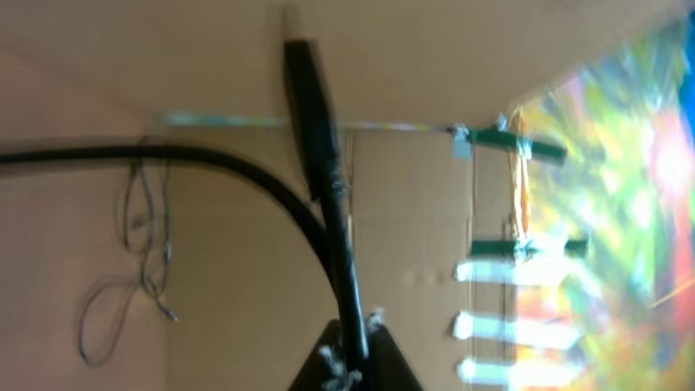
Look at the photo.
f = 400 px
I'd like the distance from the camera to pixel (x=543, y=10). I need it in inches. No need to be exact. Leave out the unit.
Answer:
16
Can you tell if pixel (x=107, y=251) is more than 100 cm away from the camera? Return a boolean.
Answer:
False
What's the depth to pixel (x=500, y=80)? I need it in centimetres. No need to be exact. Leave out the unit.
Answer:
62
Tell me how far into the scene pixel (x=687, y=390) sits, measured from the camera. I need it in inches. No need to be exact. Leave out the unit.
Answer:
40
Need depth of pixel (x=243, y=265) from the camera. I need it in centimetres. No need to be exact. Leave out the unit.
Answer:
96
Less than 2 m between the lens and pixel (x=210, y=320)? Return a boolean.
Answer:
True
